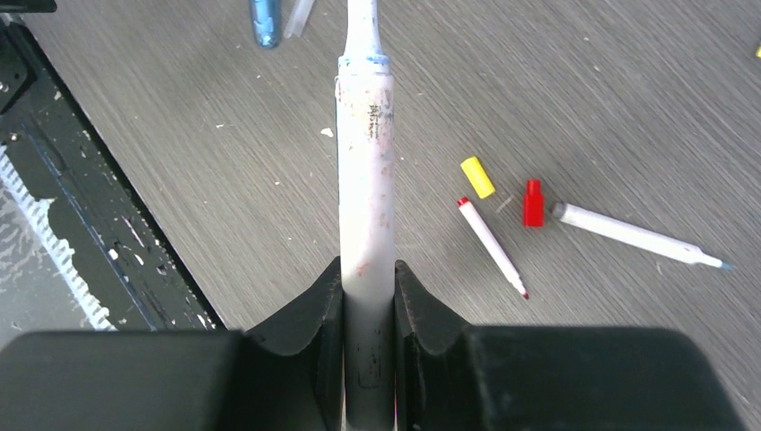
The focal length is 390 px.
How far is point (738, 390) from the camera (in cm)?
3.1
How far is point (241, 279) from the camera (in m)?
0.35
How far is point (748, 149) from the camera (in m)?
0.24
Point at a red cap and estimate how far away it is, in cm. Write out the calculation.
Position in the image: (535, 197)
Opposite edges: (533, 179), (533, 226)
Apparent size = 226 - 179 = 47 px
True size: about 3.3 cm
Distance from the camera = focal length * true size / apparent size = 390 * 3.3 / 47 = 27.4 cm
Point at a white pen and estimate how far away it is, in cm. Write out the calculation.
Position in the image: (468, 211)
Opposite edges: (460, 198), (527, 298)
Apparent size = sqrt((527 - 460)^2 + (298 - 198)^2) = 120 px
True size: about 8.8 cm
Distance from the camera = focal length * true size / apparent size = 390 * 8.8 / 120 = 28.6 cm
